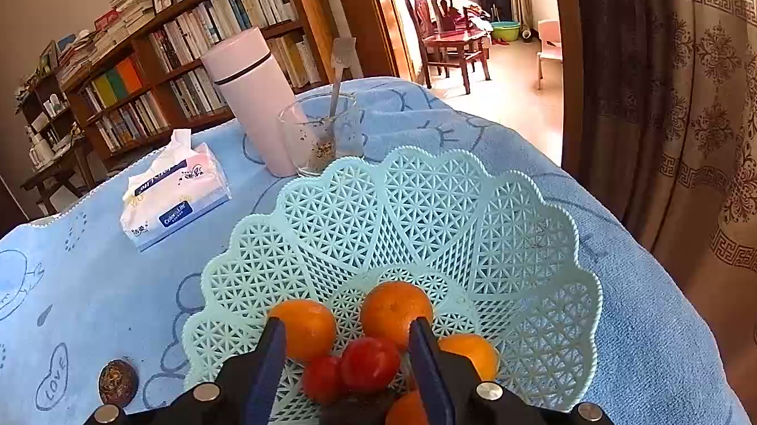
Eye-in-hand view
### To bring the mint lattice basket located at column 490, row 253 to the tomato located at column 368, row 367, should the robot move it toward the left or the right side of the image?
left

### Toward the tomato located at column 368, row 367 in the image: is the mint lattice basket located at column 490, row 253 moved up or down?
down

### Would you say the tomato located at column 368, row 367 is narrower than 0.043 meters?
Yes.

